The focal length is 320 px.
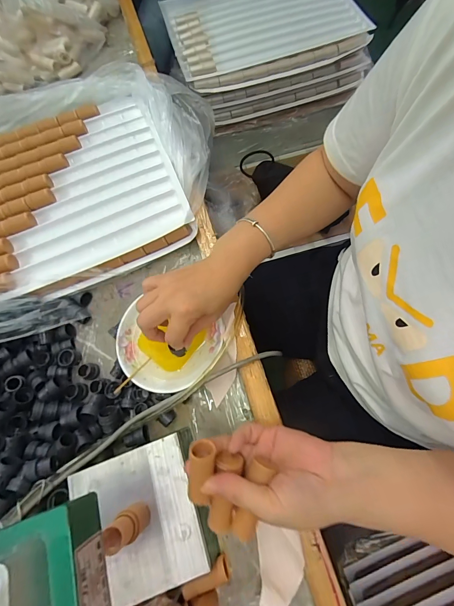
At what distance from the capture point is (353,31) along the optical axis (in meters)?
0.65

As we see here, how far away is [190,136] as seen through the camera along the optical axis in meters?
0.50

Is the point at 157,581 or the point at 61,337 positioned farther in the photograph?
the point at 61,337

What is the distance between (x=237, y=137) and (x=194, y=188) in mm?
444

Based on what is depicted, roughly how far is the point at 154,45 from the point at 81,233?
0.71 m

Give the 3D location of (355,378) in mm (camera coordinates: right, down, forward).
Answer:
(162, 89, 408)

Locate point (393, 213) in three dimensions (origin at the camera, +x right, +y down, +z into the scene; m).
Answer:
(0.129, -0.070, 0.231)

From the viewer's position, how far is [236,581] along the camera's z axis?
0.38 meters

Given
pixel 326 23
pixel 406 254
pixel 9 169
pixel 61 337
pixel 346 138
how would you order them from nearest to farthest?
pixel 406 254
pixel 346 138
pixel 61 337
pixel 9 169
pixel 326 23

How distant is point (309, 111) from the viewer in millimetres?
797

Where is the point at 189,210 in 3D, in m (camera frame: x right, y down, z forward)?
(-0.054, -0.139, 0.461)

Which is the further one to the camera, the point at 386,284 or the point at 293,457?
the point at 293,457

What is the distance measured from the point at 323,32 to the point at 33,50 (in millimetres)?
634

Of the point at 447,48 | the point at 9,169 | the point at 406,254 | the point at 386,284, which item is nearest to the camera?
the point at 447,48

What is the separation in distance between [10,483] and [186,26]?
0.91 metres

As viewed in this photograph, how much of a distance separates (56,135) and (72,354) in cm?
36.3

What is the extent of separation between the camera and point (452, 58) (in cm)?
16.9

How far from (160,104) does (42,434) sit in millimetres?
488

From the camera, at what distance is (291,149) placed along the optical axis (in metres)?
0.93

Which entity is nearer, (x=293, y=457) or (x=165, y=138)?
(x=293, y=457)

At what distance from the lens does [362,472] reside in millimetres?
286

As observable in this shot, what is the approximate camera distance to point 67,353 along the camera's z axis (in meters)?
0.45

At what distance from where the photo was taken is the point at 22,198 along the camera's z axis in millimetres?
490
